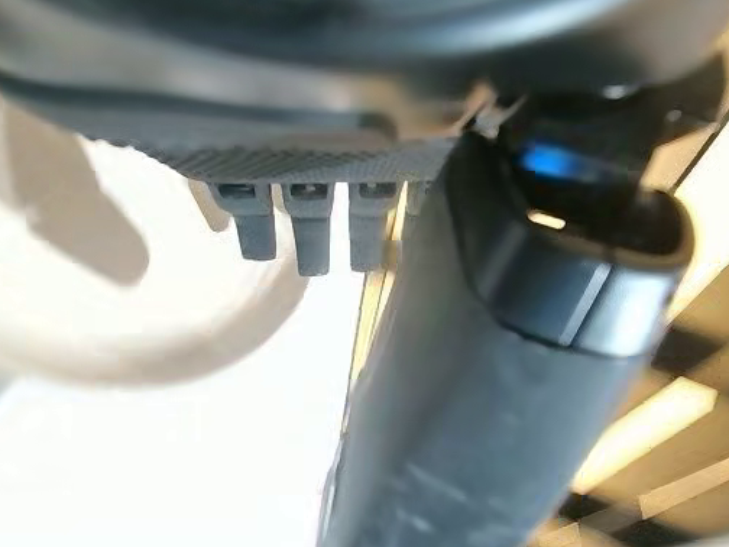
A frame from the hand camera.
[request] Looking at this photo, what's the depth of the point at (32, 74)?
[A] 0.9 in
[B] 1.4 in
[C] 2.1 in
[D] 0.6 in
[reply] [C]
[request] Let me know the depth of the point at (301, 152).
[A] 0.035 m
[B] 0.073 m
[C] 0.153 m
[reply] [B]
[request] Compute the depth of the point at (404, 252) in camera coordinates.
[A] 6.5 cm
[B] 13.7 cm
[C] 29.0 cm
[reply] [A]
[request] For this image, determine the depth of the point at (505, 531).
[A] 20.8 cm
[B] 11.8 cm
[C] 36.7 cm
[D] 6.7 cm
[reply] [D]
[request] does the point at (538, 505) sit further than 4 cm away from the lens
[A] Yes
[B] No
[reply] [A]
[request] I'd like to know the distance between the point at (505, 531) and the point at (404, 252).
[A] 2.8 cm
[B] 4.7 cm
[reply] [B]
